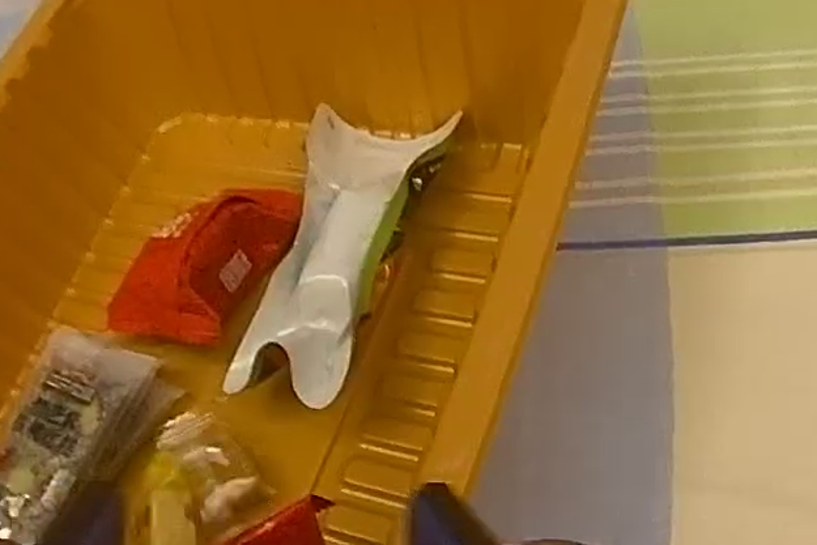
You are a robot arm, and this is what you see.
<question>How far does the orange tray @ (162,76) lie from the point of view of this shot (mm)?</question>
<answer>Depth: 374 mm.</answer>
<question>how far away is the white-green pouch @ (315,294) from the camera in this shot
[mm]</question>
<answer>Its depth is about 280 mm.</answer>
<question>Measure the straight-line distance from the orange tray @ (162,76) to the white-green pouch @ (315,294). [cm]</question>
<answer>Looks like 13.6 cm.</answer>
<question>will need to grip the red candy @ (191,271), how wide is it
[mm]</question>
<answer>Best guess: 32 mm.</answer>
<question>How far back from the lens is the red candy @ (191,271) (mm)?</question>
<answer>301 mm or so.</answer>
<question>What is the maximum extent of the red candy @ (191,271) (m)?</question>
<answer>0.059 m end to end.</answer>
